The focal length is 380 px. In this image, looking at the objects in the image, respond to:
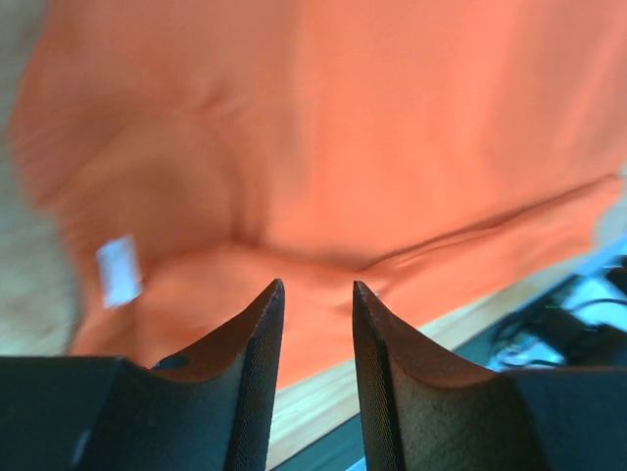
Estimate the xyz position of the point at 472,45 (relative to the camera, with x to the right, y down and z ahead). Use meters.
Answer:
(0.085, -0.108, 0.212)

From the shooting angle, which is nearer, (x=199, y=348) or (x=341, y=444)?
(x=199, y=348)

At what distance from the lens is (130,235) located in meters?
0.159

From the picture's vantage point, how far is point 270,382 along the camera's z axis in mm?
108

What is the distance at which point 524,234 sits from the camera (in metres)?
0.398

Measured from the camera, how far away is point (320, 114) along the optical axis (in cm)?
18.1

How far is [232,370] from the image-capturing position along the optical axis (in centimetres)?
6.8

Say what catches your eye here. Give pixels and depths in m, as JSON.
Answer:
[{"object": "blurred orange t-shirt", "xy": [391, 128], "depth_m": 0.211}]

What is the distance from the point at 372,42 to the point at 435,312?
0.261m

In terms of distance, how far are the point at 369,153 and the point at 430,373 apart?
0.161 m

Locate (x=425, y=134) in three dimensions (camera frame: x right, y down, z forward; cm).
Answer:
(6.4, -6.2, 23.0)

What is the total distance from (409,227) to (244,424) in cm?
22.3

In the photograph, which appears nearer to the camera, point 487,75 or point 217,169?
point 217,169

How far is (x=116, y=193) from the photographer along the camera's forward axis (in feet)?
0.484

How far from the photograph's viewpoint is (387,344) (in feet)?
0.284

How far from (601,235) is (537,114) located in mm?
393

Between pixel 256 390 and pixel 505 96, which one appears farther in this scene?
pixel 505 96

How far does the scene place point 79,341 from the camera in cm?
17.1
